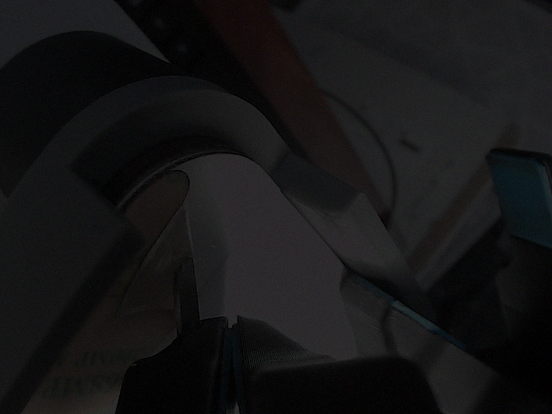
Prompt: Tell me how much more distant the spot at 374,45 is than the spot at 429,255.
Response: ~43.6 centimetres

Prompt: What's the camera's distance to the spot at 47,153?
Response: ~9.6 centimetres

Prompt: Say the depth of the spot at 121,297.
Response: ~10.7 centimetres

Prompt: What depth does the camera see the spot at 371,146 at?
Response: ~170.5 centimetres

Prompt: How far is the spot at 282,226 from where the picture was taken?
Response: ~13.5 centimetres

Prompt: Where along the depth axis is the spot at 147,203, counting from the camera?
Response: ~10.1 centimetres

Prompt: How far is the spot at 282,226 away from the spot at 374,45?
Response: ~202.2 centimetres

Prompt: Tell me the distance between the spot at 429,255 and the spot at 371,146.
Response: ~36.3 centimetres

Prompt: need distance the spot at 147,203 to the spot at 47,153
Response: ~2.1 centimetres

